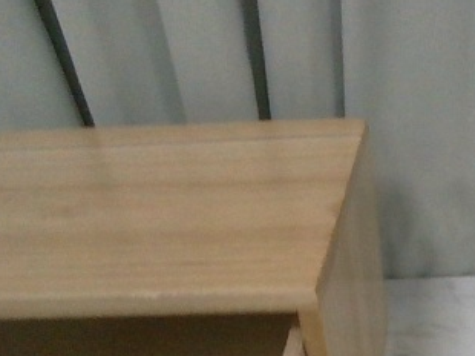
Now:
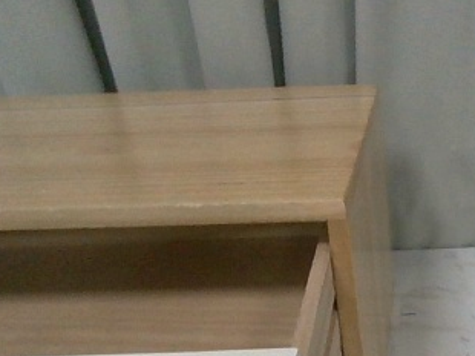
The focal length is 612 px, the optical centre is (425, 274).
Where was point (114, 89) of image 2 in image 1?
[87, 120]
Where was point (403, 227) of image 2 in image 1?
[398, 257]
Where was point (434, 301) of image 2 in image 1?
[429, 340]
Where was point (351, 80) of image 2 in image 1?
[339, 110]
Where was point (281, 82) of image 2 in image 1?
[264, 111]
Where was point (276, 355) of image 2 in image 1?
out of view
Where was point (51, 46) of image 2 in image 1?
[21, 77]
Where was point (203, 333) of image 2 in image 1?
out of view
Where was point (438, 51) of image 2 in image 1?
[433, 78]
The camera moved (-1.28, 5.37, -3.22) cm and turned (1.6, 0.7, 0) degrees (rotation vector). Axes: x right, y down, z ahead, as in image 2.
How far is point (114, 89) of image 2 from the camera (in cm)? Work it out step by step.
In image 1: (87, 120)
Lens distortion: small
Without the rotation = (87, 120) rotated by (-1.6, -0.7, 0) degrees = (79, 137)
Parallax in y = 137 - 89 = 48 px
Pixels from centre = 137 - 274 = -137 px
Depth = (focal length * move down - pixels from centre * move ahead) / parallax = (612 * 5.37 - (-137) * (-3.22)) / 48 = (3286.44 - 441.14) / 48 = 2845.3 / 48 = 59.3 cm
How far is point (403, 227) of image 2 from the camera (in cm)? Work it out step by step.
In image 1: (398, 257)
Lens distortion: small
Without the rotation = (398, 257) rotated by (-1.6, -0.7, 0) degrees = (391, 274)
Parallax in y = 274 - 227 = 47 px
Pixels from centre = 274 - 274 = 0 px
Depth = (focal length * move down - pixels from centre * move ahead) / parallax = (612 * 5.37 - 0 * (-3.22)) / 47 = (3286.44 - 0) / 47 = 3286.44 / 47 = 69.9 cm
